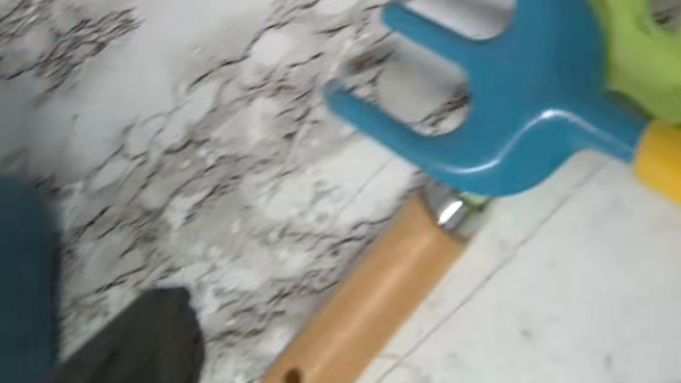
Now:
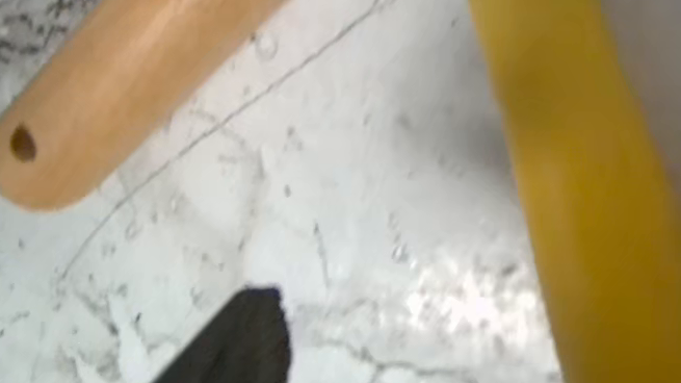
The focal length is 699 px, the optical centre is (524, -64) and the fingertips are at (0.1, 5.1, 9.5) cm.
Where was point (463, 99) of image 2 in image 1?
[562, 311]
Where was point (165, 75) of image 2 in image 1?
[388, 317]
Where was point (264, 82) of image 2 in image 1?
[432, 324]
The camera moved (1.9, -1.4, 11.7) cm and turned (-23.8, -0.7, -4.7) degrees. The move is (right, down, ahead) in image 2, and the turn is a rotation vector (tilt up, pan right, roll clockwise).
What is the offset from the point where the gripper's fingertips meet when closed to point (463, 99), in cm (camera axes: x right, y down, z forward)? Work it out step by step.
Match in image 1: (562, 311)
Lens distortion: small, but non-square pixels can throw off triangulation
Depth by eye ≈ 12.0 cm
Right of the camera ≈ -1.1 cm
Down from the camera ≈ 2.6 cm
Offset = (right, down, depth) - fingertips = (-1.1, 2.6, 12.0) - (0.1, 5.1, 9.5) = (-1.2, -2.5, 2.5) cm
Between the fingers? no
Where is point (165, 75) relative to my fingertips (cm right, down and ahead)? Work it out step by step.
Match in image 1: (388, 317)
Lens distortion: small
Without the rotation = (388, 317) rotated by (23.8, 0.7, 4.7) degrees = (396, -16)
Disparity in x = 396 - 165 = 231 px
Pixels from centre = 396 - 524 = -128 px
Depth = (focal length * move right - pixels from centre * move ahead) / disparity = (699 * 1.9 - (-128) * 11.7) / 231 = (1328.1 - (-1497.6)) / 231 = 2825.7 / 231 = 12.2 cm
Right of the camera = (x - centre x) * depth / focal length = (165 - 524) * 12.2 / 699 = -6.3 cm
Down from the camera = (y - centre y) * depth / focal length = (75 - (-64)) * 12.2 / 699 = 2.4 cm
Offset = (right, down, depth) - fingertips = (-6.3, 2.4, 12.2) - (0.1, 5.1, 9.5) = (-6.4, -2.7, 2.7) cm
Between the fingers? no
